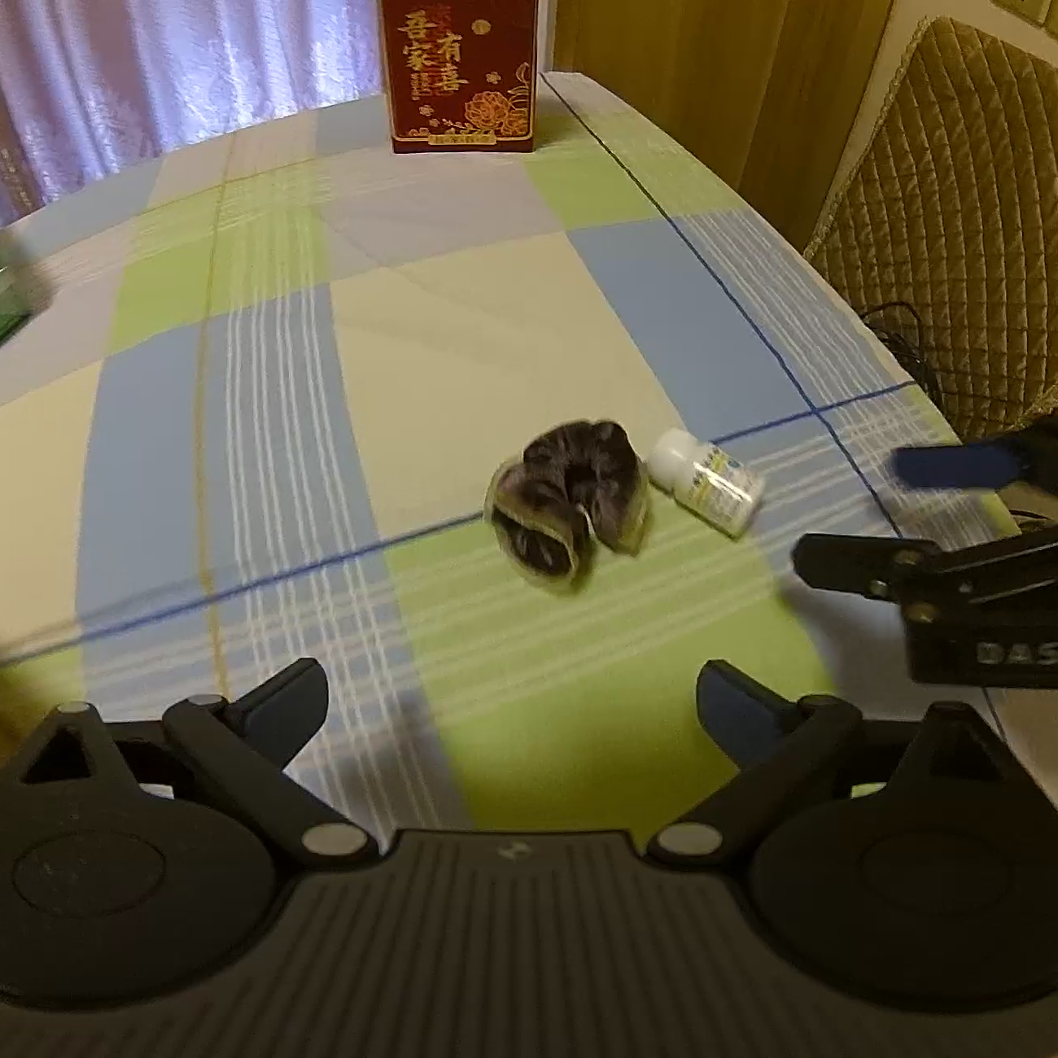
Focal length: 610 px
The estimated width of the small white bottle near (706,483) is 3 cm.
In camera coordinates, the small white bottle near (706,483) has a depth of 23 cm.
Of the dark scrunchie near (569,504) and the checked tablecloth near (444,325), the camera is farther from the checked tablecloth.
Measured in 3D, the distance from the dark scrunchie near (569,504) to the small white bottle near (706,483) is 6 cm.
